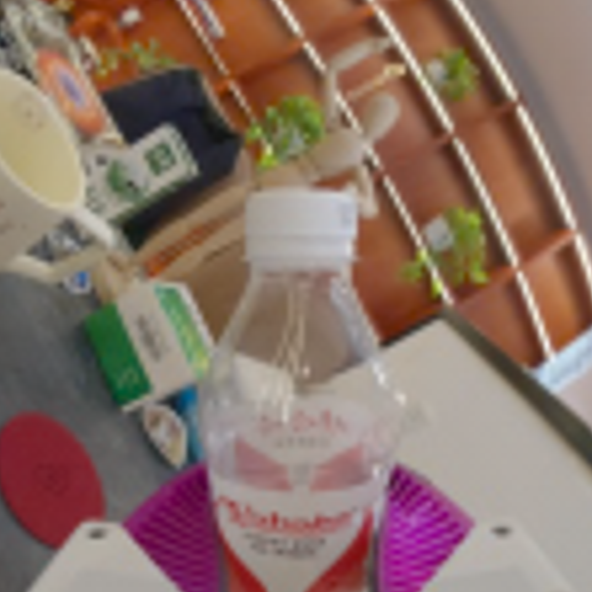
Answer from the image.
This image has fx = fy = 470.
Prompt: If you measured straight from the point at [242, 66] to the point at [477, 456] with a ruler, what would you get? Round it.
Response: The distance is about 2.24 metres.

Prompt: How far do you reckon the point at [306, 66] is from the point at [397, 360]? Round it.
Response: Roughly 1.69 metres in a straight line.

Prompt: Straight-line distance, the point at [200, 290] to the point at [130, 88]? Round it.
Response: Best guess: 0.49 metres.

